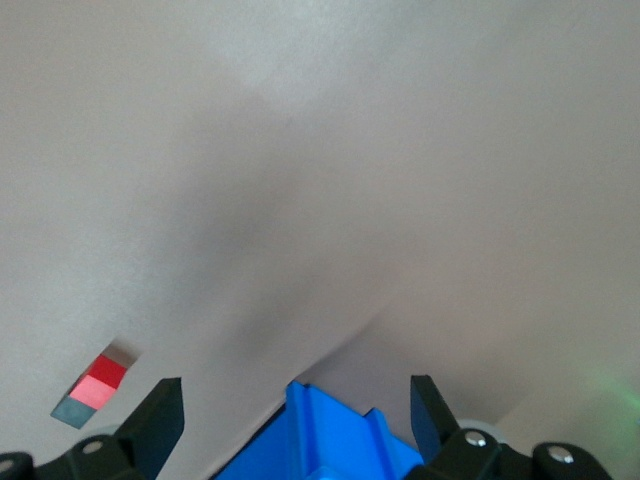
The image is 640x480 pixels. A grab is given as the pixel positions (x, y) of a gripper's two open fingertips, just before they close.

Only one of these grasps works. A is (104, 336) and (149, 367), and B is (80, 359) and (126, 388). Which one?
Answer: B

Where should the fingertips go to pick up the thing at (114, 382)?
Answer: [[71, 372], [116, 397]]

